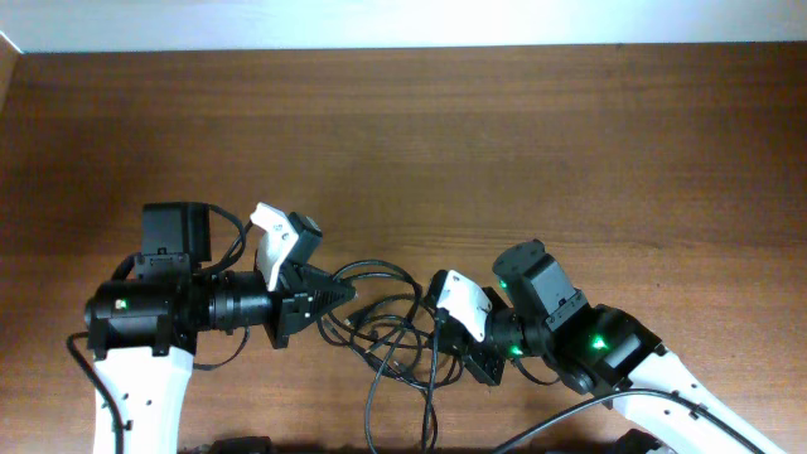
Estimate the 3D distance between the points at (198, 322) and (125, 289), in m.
0.07
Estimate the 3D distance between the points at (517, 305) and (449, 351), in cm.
15.4
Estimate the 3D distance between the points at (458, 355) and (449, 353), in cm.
1.3
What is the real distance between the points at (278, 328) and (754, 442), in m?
0.42
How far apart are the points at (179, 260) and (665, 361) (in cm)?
44.3
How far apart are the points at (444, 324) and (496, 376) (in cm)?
8.9
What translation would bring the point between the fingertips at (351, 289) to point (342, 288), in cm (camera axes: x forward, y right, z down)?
-1.7, -0.8, -0.3
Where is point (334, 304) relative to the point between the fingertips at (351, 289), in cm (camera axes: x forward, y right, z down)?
-1.3, -1.7, 1.5
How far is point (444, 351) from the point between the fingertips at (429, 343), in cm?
2.6
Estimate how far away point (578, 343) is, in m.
0.54
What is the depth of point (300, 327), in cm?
61.1
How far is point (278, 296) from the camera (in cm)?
55.9
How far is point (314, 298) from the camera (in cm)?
64.2
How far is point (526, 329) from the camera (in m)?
0.61
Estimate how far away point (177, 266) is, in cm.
52.5
